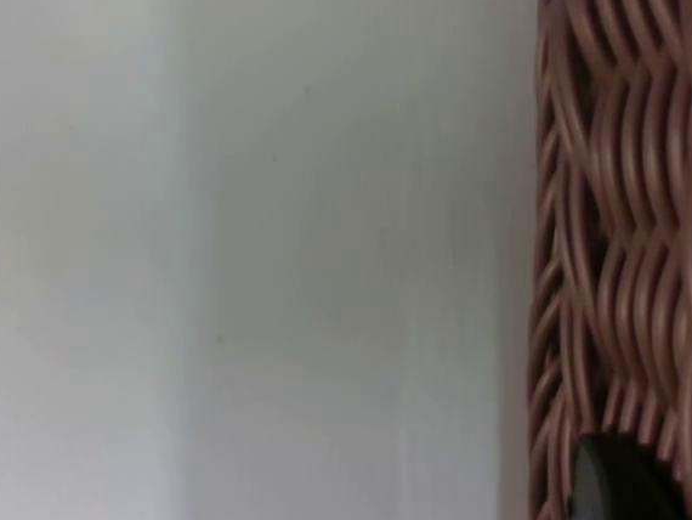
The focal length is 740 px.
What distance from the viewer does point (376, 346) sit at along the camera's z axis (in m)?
0.181

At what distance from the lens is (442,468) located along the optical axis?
0.625ft

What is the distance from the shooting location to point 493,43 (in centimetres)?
18.3

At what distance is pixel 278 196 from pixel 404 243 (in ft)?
0.108

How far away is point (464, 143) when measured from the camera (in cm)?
18.3

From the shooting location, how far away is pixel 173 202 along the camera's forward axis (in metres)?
0.162

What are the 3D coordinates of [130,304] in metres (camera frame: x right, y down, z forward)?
(-0.046, 0.010, 0.161)

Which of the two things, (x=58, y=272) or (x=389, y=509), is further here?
(x=389, y=509)

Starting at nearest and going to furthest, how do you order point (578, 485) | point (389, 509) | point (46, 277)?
point (578, 485) < point (46, 277) < point (389, 509)

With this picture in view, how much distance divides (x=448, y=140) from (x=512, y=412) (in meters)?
0.073

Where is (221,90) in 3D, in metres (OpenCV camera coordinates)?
(-0.027, -0.037, 0.164)

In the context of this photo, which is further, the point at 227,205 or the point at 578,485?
the point at 227,205

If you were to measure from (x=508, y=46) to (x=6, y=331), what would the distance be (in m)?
0.131

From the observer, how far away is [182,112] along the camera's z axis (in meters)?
0.162

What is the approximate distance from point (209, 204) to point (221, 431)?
0.052 meters

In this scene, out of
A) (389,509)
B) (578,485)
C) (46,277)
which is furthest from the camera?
(389,509)

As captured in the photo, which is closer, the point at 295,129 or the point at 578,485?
the point at 578,485

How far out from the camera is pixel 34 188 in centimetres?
15.2

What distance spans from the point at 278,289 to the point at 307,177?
1.05 inches

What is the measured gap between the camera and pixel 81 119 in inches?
6.09

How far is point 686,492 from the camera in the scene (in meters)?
0.110

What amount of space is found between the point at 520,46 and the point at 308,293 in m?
0.080

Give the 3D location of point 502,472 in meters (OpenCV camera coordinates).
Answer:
(0.042, 0.057, 0.197)
